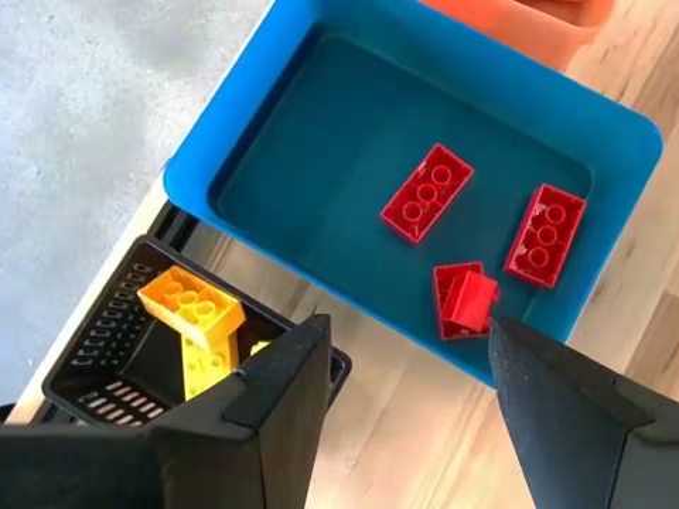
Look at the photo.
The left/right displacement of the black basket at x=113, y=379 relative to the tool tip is 0.191m left.
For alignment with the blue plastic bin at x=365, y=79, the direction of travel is left.
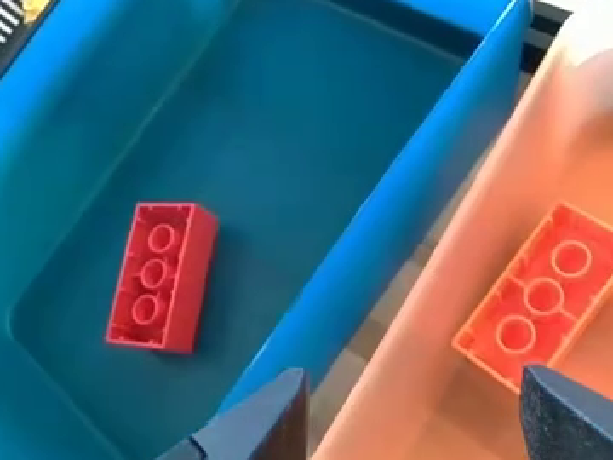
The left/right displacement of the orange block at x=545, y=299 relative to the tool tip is 0.052m right.
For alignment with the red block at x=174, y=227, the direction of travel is left.
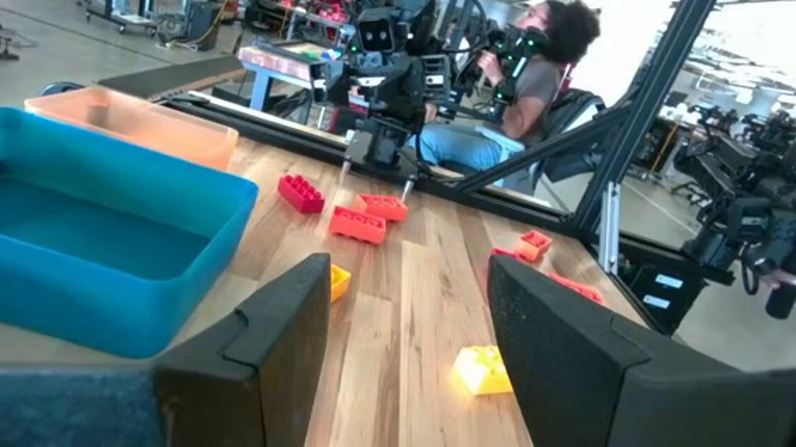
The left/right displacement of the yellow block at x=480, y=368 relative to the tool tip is 0.071m right.
